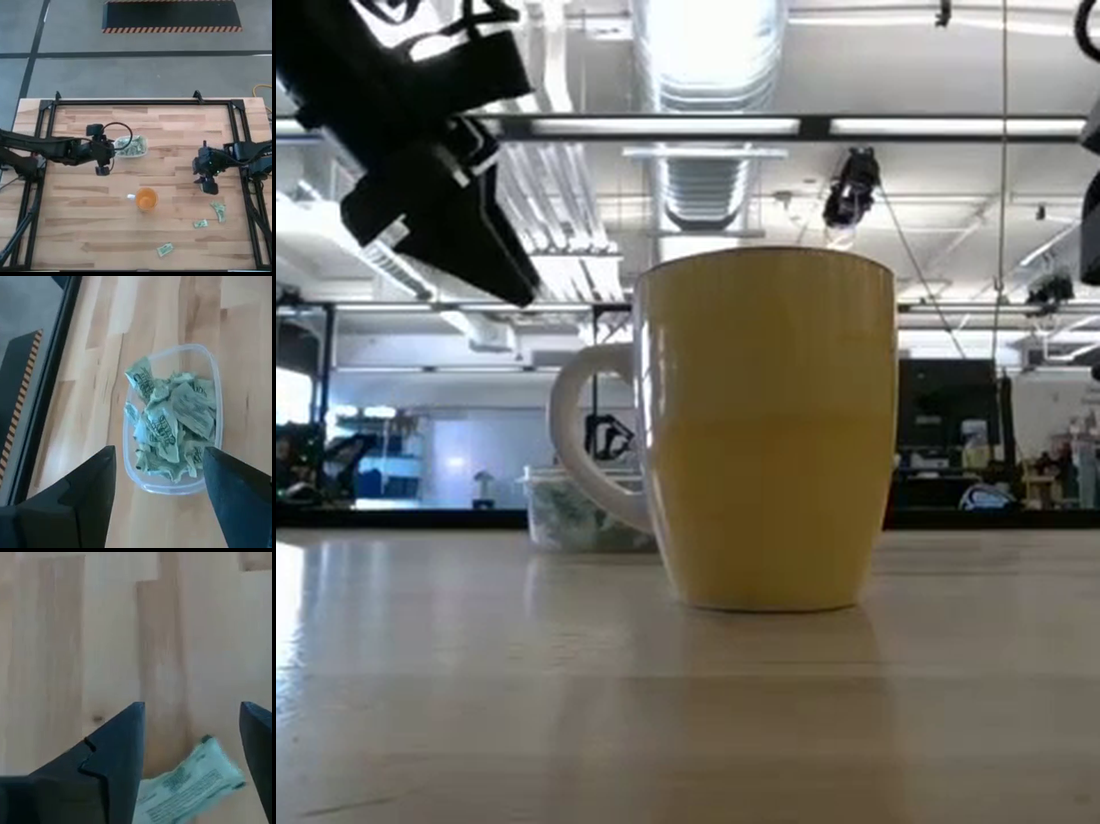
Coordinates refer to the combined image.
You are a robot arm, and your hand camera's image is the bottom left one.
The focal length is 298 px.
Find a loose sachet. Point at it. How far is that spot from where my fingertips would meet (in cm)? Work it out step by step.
Where the fingertips would meet: at (199, 718), depth ≈ 10.9 cm
Loose sachet: at (182, 787), depth ≈ 14.0 cm
Ahead = object depth − fingertip depth = 14.0 − 10.9 = 3.1 cm
Right of the fingertips ≈ -0.5 cm
Down from the fingertips ≈ 3.8 cm
Total distance = √(ahead² + right² + down²) = √(3.1² + (-0.5)² + 3.8²) = 4.9 cm
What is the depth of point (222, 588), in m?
0.154
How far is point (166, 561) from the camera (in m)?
0.161
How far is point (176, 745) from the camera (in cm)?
14.7
